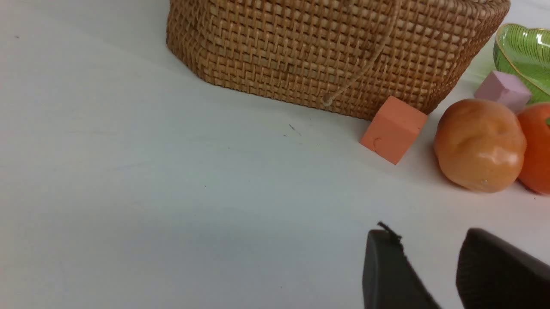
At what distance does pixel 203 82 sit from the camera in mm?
323

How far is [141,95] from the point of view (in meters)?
0.289

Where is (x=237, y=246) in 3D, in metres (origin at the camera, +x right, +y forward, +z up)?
(-0.024, 0.227, -0.051)

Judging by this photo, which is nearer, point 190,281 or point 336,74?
point 190,281

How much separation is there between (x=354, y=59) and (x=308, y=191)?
0.346 ft

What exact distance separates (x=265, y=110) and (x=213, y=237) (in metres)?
0.132

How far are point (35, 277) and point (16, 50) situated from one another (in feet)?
0.595

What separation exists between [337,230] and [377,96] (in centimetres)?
12.5

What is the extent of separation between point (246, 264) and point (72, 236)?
0.092 m

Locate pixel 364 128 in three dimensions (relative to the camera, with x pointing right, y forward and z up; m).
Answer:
(0.076, 0.342, 0.027)

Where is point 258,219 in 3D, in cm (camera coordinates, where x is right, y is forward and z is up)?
(-1.2, 24.6, -3.9)

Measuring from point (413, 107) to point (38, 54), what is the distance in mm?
286

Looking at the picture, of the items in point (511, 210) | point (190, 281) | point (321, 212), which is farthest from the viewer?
point (511, 210)

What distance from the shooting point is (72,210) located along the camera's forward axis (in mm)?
210

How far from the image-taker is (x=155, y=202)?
0.755 ft

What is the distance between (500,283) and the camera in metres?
0.098

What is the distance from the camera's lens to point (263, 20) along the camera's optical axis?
0.901ft

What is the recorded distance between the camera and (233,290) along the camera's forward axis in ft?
0.681

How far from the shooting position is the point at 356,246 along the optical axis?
0.840 feet

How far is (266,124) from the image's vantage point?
1.021 ft

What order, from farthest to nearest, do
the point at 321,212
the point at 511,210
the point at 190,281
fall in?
the point at 511,210 → the point at 321,212 → the point at 190,281

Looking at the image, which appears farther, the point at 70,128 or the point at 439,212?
the point at 439,212
